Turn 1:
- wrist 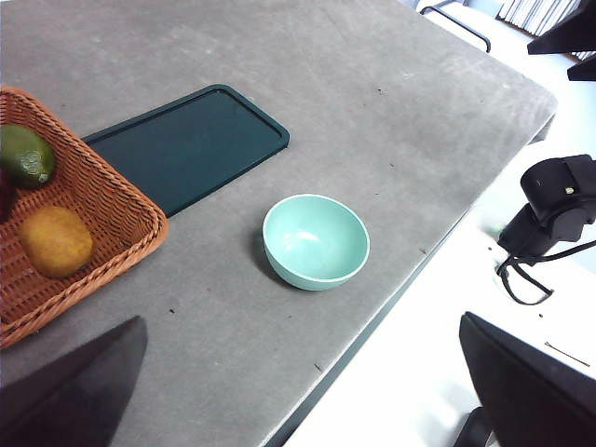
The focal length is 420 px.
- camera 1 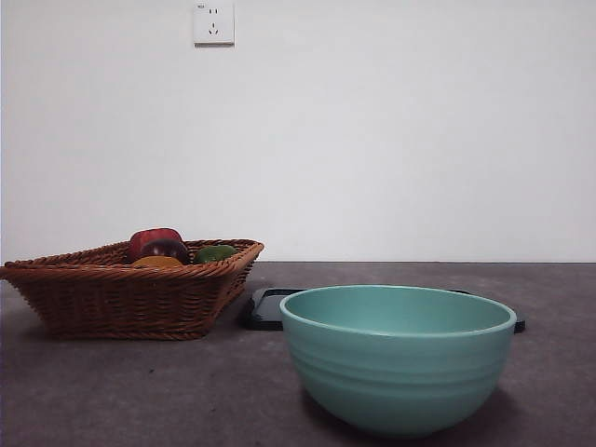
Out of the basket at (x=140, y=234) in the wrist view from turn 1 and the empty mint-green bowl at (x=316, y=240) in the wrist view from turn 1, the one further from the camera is the empty mint-green bowl.
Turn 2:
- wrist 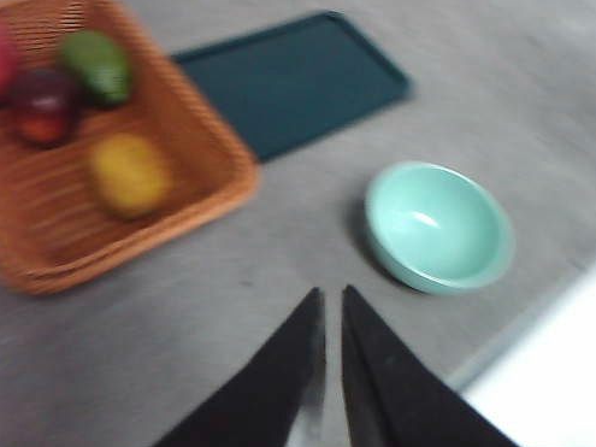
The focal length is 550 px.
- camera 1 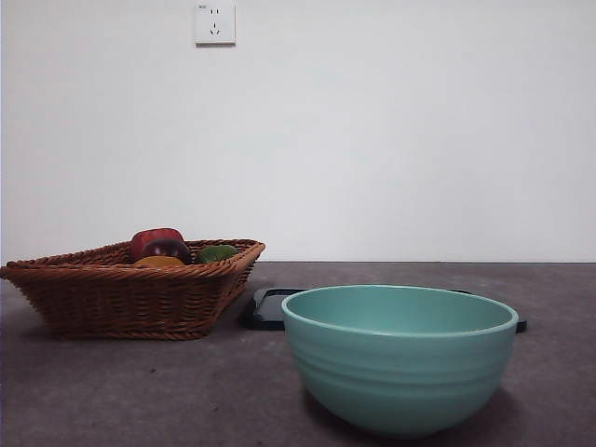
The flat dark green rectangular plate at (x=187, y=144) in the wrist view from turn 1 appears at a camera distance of 579mm.
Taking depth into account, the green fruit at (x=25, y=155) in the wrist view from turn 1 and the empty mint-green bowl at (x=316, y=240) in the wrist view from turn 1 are 326mm apart.
